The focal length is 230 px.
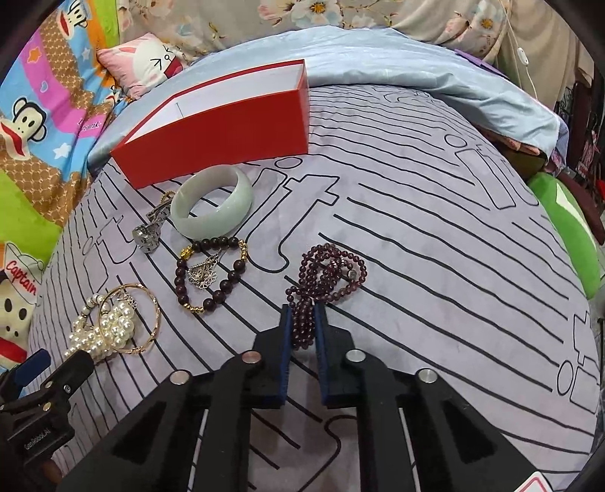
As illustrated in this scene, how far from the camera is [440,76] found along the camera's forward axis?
0.277 m

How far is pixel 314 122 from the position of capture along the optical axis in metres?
0.244

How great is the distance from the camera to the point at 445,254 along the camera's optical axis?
13.1cm

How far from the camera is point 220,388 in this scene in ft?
0.198

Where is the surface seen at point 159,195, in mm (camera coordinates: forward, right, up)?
(216, -158, 65)

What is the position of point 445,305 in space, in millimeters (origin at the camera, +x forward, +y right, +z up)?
(115, 82, -30)

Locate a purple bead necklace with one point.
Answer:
(329,270)

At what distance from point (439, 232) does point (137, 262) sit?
24.5 centimetres

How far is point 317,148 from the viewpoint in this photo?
0.210 metres

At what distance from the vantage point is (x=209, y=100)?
0.992ft

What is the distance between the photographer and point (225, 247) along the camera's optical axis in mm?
164

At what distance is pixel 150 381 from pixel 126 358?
0.032 m

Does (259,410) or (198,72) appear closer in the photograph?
(259,410)

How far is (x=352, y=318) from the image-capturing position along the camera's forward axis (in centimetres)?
12.3

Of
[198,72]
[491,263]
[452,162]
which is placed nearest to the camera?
[491,263]

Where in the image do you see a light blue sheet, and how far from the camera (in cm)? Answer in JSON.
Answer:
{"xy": [453, 83], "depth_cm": 27.4}

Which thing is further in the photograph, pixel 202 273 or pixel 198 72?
pixel 198 72

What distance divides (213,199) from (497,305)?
236mm

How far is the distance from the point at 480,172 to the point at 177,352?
282 mm
